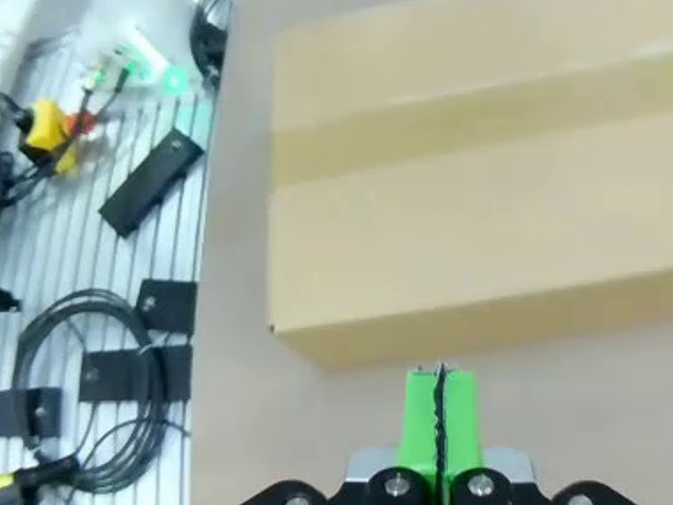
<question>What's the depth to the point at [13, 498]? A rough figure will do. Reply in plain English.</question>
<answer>Around 644 millimeters.</answer>
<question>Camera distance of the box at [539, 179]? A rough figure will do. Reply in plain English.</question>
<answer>Estimated at 367 millimeters.</answer>
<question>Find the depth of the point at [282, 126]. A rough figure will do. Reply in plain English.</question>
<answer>Roughly 446 millimeters from the viewpoint.</answer>
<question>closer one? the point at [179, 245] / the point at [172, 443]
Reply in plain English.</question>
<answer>The point at [172, 443], it seems.</answer>
